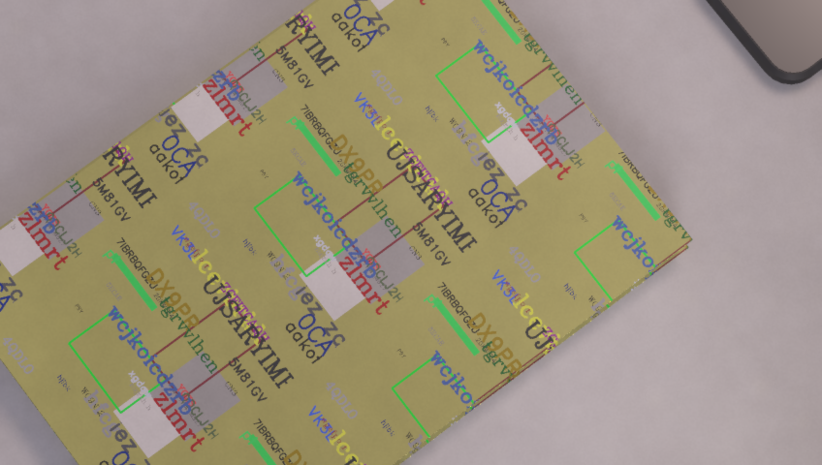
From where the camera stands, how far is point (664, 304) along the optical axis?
0.994 metres

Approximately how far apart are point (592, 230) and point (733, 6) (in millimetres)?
86

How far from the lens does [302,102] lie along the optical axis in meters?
0.992

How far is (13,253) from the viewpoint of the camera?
0.980 metres

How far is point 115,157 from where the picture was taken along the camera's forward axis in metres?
0.987

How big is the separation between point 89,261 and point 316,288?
0.228ft

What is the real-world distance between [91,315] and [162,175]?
1.90 inches

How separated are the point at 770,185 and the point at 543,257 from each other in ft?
0.253

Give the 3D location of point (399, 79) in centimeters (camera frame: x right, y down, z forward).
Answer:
(-0.3, -4.7, 99.4)

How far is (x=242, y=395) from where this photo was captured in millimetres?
973

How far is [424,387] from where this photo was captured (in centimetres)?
97.4

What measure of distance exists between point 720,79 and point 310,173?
0.133 meters

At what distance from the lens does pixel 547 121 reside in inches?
39.07

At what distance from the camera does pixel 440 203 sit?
38.83 inches

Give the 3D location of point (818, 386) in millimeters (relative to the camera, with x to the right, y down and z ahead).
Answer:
(125, 47, 989)

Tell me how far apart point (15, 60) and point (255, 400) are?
0.440ft

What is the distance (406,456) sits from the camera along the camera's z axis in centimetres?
98.1

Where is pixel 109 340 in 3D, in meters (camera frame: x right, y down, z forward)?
(-0.091, 0.033, 0.975)
